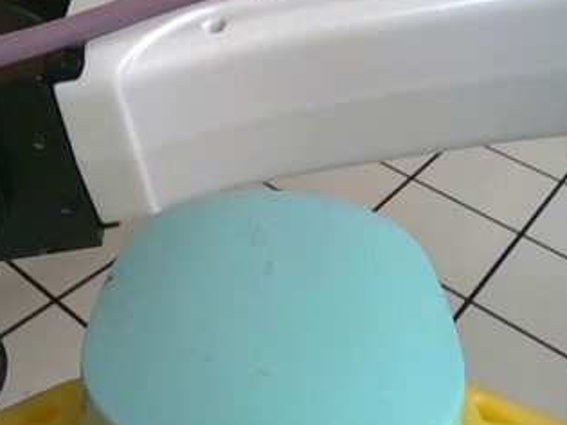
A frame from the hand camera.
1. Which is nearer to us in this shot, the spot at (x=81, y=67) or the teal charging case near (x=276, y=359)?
The teal charging case near (x=276, y=359).
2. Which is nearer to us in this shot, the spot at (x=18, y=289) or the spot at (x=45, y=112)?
The spot at (x=45, y=112).
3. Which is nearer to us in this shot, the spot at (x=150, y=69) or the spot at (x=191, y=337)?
The spot at (x=191, y=337).
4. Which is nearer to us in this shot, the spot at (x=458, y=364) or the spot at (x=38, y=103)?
The spot at (x=458, y=364).
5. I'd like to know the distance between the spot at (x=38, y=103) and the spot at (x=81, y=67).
14 mm.
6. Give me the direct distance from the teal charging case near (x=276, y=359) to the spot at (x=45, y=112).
126 mm.
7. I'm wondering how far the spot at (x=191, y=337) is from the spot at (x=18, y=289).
421 mm.
